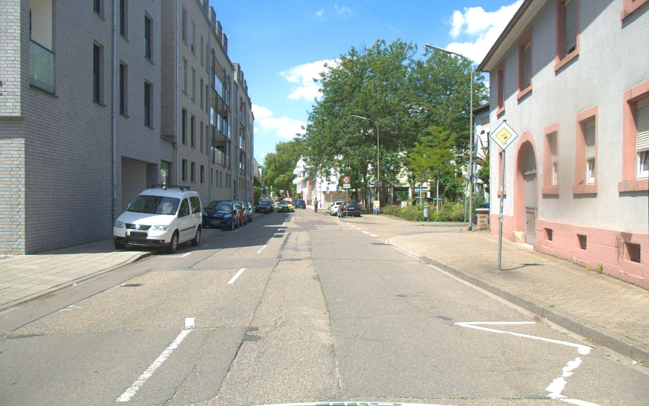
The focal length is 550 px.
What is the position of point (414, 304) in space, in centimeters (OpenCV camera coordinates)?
(130, 152, 833)

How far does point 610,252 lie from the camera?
10.4 meters

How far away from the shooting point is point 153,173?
86.8 feet

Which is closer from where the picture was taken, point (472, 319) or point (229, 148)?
point (472, 319)

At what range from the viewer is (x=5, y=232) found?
536 inches

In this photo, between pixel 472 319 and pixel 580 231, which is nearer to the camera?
pixel 472 319

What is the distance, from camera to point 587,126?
12.4 meters

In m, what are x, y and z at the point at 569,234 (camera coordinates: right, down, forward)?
(5.63, 0.77, 12.85)

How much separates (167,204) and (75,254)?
5398 mm

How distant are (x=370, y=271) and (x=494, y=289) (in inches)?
123

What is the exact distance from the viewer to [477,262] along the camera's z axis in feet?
42.4

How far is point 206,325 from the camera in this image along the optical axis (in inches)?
267

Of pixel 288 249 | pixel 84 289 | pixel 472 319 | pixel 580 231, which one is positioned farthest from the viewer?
pixel 288 249

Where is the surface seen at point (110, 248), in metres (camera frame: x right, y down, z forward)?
(-6.53, 1.39, 16.23)

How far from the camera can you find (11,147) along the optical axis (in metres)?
13.6

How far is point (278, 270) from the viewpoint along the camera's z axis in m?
11.9

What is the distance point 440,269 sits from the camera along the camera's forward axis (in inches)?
501

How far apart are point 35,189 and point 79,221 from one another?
289cm

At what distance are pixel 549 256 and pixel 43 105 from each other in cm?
1379

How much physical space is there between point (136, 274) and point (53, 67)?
277 inches

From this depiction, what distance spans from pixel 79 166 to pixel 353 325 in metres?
13.2

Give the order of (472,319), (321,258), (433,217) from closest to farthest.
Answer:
(472,319)
(321,258)
(433,217)
